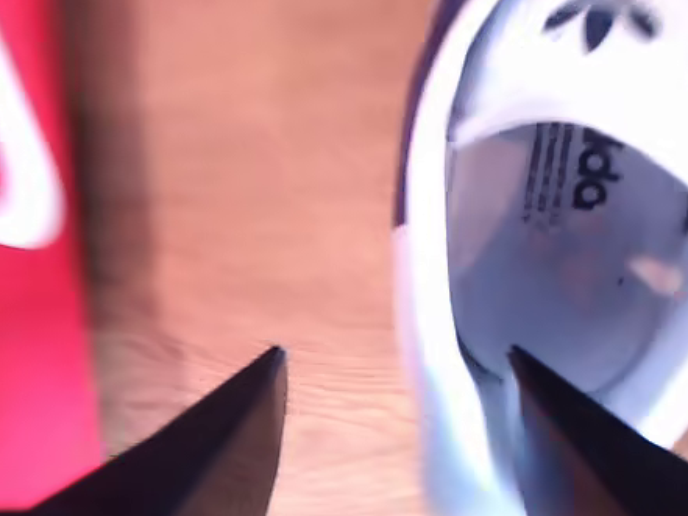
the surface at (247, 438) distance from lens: 106mm
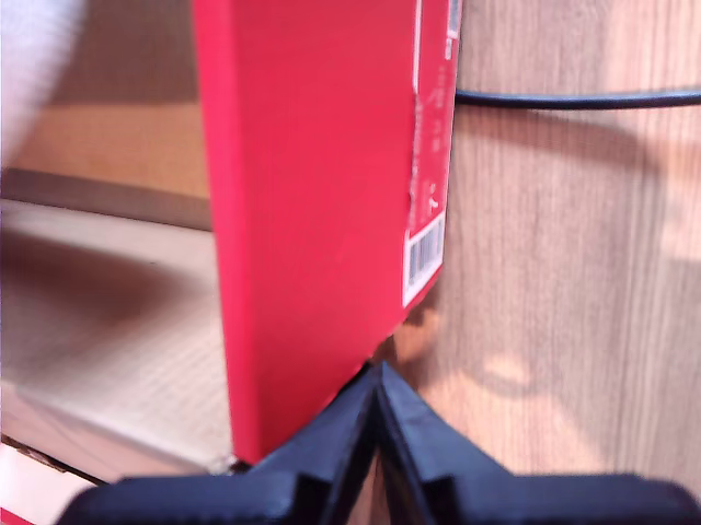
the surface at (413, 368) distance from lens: 208mm
